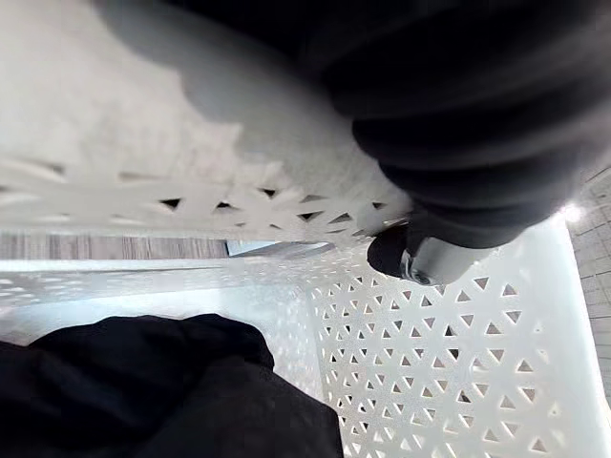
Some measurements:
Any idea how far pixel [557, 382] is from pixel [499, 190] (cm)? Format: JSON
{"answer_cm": 11.7}
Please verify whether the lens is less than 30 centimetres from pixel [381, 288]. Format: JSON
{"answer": true}
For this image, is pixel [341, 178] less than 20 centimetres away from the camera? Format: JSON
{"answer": true}
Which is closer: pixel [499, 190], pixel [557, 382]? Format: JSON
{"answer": "pixel [499, 190]"}
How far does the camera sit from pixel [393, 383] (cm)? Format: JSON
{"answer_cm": 20.8}
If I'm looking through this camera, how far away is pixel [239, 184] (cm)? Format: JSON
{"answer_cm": 6.7}
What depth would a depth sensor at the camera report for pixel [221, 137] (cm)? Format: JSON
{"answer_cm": 5.2}
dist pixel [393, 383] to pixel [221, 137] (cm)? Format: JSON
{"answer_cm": 21.2}
